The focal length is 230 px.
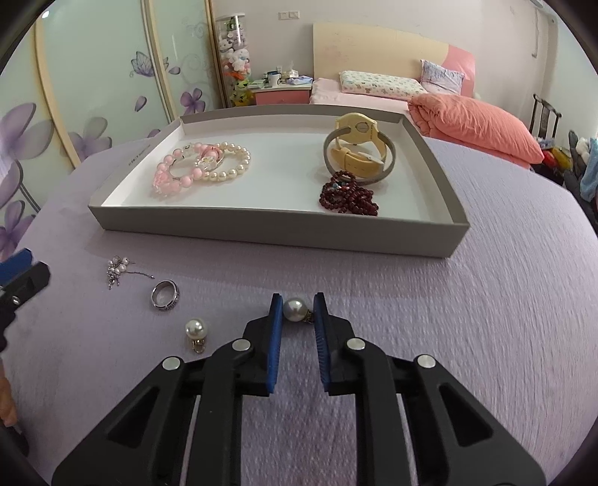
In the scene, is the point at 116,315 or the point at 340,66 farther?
the point at 340,66

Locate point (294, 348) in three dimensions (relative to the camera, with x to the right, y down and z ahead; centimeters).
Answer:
(-0.2, 5.7, 11.5)

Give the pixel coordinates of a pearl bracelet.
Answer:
(228, 164)

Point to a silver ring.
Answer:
[166, 294]

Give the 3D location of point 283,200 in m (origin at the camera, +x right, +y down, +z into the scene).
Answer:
(-0.012, -0.035, 0.188)

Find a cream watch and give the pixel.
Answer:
(358, 148)

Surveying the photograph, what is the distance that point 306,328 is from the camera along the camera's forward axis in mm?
122

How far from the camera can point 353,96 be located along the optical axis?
1.284 metres

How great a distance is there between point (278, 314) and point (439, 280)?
11.1 cm

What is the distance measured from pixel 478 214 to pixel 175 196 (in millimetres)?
300

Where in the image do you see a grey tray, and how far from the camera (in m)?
(261, 230), 0.146 m

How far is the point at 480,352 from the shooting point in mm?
99

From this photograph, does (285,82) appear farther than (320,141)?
Yes

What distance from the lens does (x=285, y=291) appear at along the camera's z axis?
0.138m

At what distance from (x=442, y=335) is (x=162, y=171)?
29.6 centimetres

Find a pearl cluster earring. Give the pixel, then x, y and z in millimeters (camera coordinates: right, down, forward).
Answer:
[117, 267], at (-154, 21, 151)

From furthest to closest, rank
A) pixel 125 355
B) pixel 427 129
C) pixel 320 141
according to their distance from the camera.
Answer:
pixel 427 129, pixel 320 141, pixel 125 355

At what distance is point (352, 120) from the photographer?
0.217 metres

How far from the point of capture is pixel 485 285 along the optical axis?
0.128 m

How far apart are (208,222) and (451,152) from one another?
12.31 inches

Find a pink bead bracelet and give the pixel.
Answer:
(175,176)

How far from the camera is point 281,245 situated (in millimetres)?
159

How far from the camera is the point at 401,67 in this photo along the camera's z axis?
1.372 m
